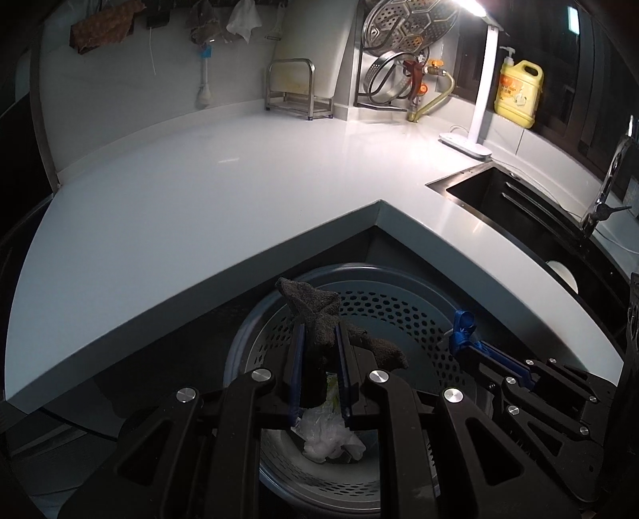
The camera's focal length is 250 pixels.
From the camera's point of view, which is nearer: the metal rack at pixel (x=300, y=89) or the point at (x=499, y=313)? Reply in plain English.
Looks like the point at (x=499, y=313).
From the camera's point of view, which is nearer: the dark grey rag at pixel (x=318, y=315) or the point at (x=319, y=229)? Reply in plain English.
Looks like the dark grey rag at pixel (x=318, y=315).
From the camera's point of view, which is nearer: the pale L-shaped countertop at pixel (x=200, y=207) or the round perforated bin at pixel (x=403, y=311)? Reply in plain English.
Looks like the pale L-shaped countertop.
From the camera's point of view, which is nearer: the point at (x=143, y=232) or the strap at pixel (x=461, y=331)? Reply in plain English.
Looks like the strap at pixel (x=461, y=331).
